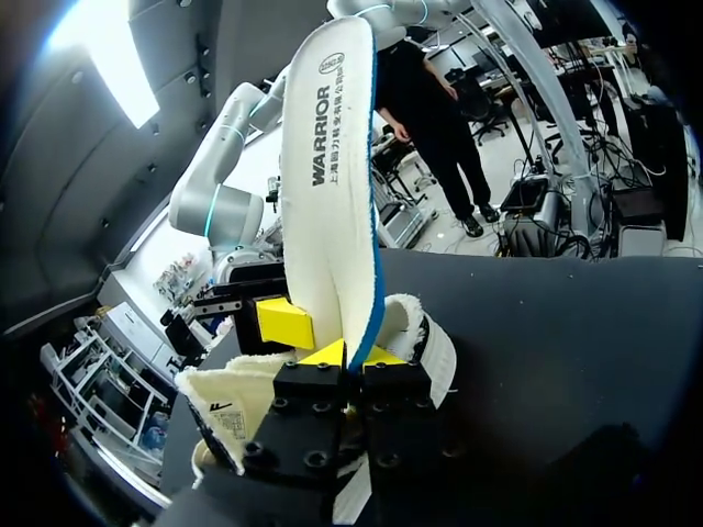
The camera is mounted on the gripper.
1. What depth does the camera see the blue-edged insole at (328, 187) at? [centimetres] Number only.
9.8
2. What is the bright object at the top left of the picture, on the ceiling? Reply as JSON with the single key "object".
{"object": "ceiling light"}
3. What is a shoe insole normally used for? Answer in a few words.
Cushioning the foot inside a shoe
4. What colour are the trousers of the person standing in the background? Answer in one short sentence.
The person's trousers are black.
